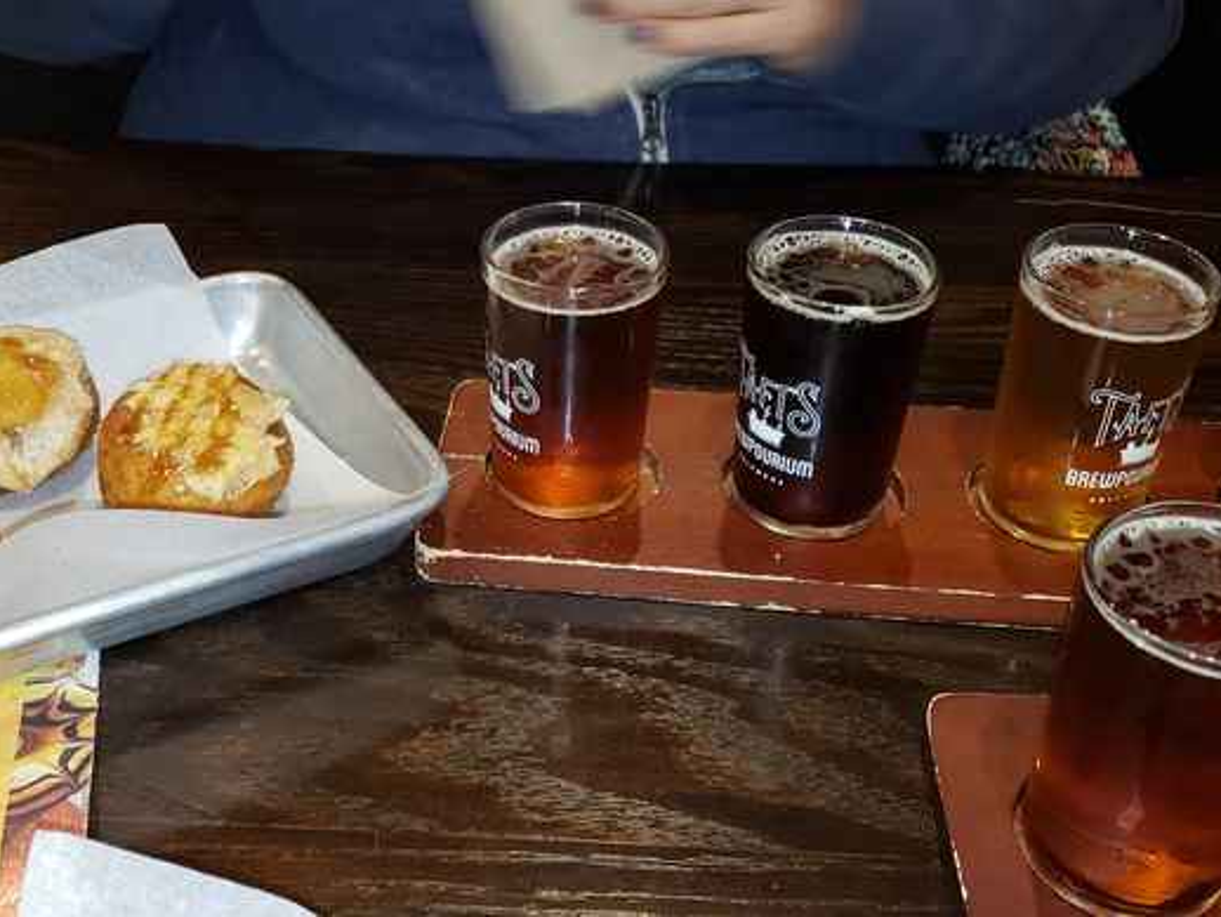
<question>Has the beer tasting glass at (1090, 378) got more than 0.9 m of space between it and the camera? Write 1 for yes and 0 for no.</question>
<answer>0</answer>
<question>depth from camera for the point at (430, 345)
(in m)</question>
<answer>I'd say 0.761 m.</answer>
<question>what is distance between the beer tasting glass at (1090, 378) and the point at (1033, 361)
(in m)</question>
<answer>Approximately 0.019 m.</answer>
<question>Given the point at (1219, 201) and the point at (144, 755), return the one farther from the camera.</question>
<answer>The point at (1219, 201), it's more distant.</answer>
